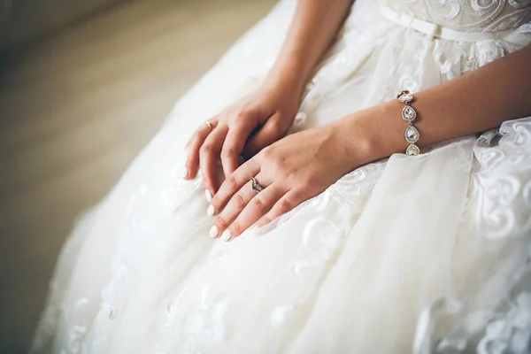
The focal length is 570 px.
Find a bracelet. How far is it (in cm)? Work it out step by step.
Pixel: (409, 119)
Endpoints: (405, 90), (414, 155)
Apparent size = √((414 − 405)² + (155 − 90)²) = 66 px
True size ≈ 6.2 cm
Depth = focal length × true size / apparent size = 570 × 6.2 / 66 = 53.5 cm
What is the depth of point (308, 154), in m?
0.56
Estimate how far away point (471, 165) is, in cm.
50.0
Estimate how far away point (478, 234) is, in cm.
45.2
